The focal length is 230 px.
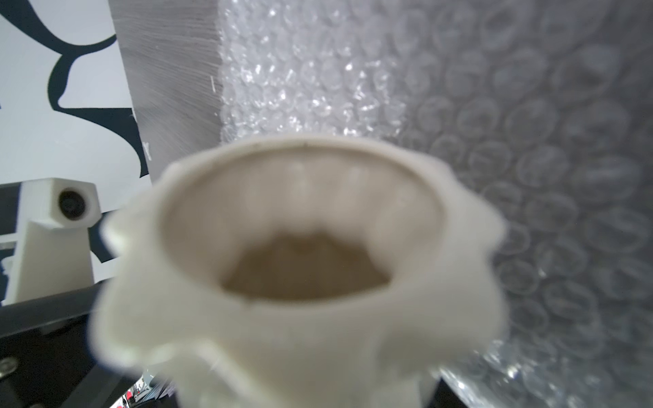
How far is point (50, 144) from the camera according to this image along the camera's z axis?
336mm

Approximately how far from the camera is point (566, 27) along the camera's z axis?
1.79 inches

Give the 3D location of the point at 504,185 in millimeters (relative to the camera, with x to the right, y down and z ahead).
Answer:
(49, -5, 60)

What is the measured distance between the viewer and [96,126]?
357 millimetres

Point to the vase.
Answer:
(303,218)

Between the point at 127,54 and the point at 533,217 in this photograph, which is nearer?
the point at 533,217

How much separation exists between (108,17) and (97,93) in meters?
0.099

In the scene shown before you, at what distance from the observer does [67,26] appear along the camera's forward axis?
0.970 feet

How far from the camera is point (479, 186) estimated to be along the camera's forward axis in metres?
0.064

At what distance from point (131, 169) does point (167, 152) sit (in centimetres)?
20.1

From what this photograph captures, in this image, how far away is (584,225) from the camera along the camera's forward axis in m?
0.052

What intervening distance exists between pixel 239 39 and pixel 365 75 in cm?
7.1

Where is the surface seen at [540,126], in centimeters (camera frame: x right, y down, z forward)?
(5.1, -1.7, 5.2)

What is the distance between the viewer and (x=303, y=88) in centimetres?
9.1

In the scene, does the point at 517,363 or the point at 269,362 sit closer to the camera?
the point at 269,362

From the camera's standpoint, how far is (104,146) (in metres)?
0.373

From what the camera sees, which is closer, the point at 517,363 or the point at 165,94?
the point at 517,363

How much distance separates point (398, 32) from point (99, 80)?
454 millimetres
